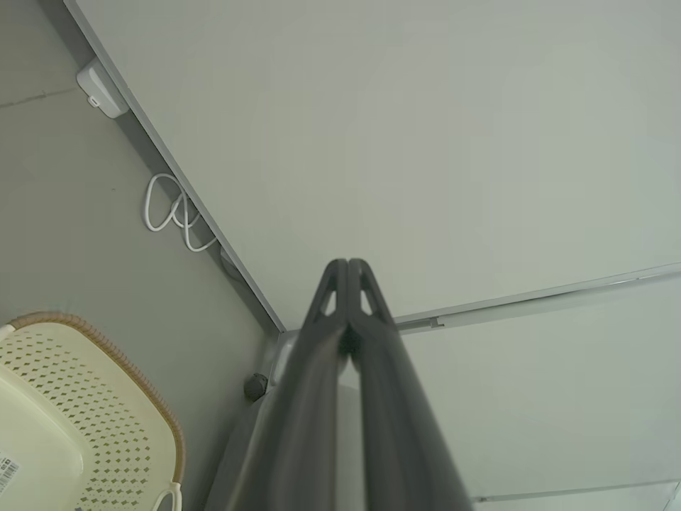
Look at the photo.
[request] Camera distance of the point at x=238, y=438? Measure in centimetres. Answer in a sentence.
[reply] The point at x=238, y=438 lies at roughly 72 cm from the camera.
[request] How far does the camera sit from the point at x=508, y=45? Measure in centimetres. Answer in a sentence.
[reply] The point at x=508, y=45 sits 53 cm from the camera.
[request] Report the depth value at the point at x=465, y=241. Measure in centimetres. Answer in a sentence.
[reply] The range from the camera to the point at x=465, y=241 is 76 cm.
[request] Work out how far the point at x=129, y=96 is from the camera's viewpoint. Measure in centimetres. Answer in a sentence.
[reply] The z-distance from the camera to the point at x=129, y=96 is 64 cm.
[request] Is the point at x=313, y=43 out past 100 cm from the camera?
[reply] No
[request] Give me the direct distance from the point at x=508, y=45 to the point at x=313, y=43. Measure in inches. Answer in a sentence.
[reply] The estimated distance from the point at x=313, y=43 to the point at x=508, y=45 is 13 in.
